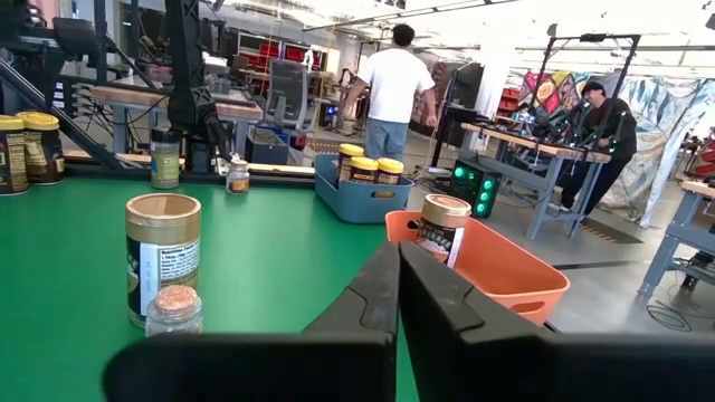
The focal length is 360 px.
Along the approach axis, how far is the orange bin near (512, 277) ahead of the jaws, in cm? 29.1
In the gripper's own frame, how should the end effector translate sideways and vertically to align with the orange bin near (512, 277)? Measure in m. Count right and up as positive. (+0.183, -0.192)
